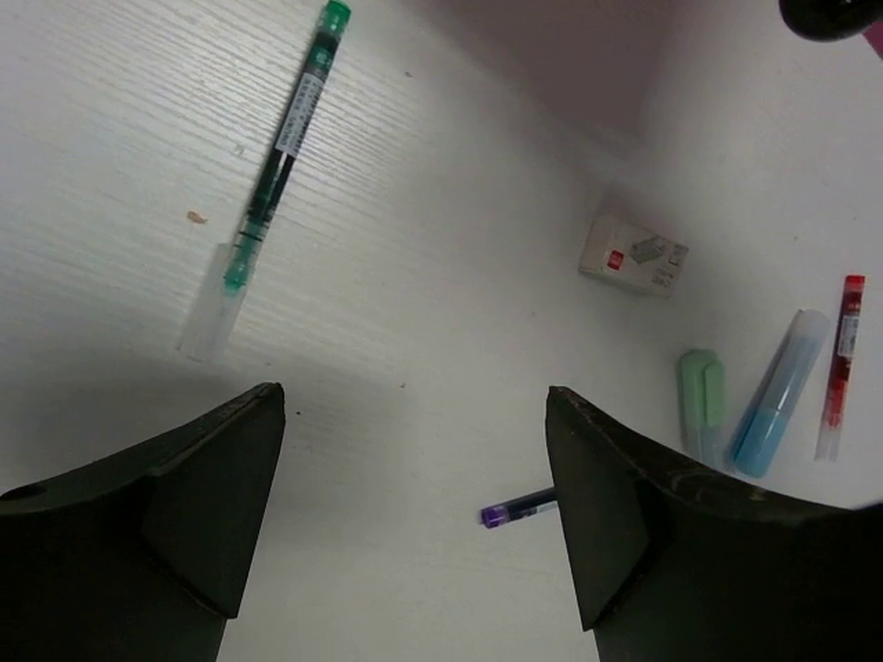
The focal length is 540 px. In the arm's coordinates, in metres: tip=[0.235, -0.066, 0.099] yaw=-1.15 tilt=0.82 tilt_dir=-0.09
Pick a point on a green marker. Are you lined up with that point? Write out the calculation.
Green marker: at (213, 317)
Where the gripper would land, going straight down: (322, 339)
Gap right in the image ≈ -0.042 m
Gap up in the image ≈ 0.012 m
Image right, in the arm's axes = (cos(yaw), sin(yaw)) = (cos(-1.15), sin(-1.15)) = (0.408, -0.913)
Image up, in the arm's axes = (-sin(yaw), cos(yaw)) = (0.913, 0.408)
Move = gap right * image right + gap up * image up = -0.042 * (0.408, -0.913) + 0.012 * (0.913, 0.408) = (-0.006, 0.043) m
Target = tip + move = (0.235, -0.066) + (-0.006, 0.043) = (0.229, -0.023) m
Length of the move = sqrt((-0.006)^2 + 0.043^2) = 0.043 m
Lined up (within 0.02 m)? 0.043 >= 0.02, so no
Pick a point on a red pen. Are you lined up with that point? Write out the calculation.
Red pen: at (853, 288)
Where the gripper would land, going straight down: (322, 339)
Gap right in the image ≈ 0.375 m
Gap up in the image ≈ 0.006 m
Image right, in the arm's axes = (cos(yaw), sin(yaw)) = (cos(-1.15), sin(-1.15)) = (0.408, -0.913)
Image up, in the arm's axes = (-sin(yaw), cos(yaw)) = (0.913, 0.408)
Move = gap right * image right + gap up * image up = 0.375 * (0.408, -0.913) + 0.006 * (0.913, 0.408) = (0.158, -0.340) m
Target = tip + move = (0.235, -0.066) + (0.158, -0.340) = (0.393, -0.406) m
Length of the move = sqrt(0.158^2 + (-0.340)^2) = 0.375 m
Lined up (within 0.02 m)? 0.375 >= 0.02, so no
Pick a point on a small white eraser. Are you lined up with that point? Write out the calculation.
Small white eraser: at (629, 255)
Where the gripper would land, going straight down: (322, 339)
Gap right in the image ≈ 0.152 m
Gap up in the image ≈ 0.033 m
Image right, in the arm's axes = (cos(yaw), sin(yaw)) = (cos(-1.15), sin(-1.15)) = (0.408, -0.913)
Image up, in the arm's axes = (-sin(yaw), cos(yaw)) = (0.913, 0.408)
Move = gap right * image right + gap up * image up = 0.152 * (0.408, -0.913) + 0.033 * (0.913, 0.408) = (0.092, -0.125) m
Target = tip + move = (0.235, -0.066) + (0.092, -0.125) = (0.327, -0.191) m
Length of the move = sqrt(0.092^2 + (-0.125)^2) = 0.155 m
Lined up (within 0.02 m)? 0.155 >= 0.02, so no
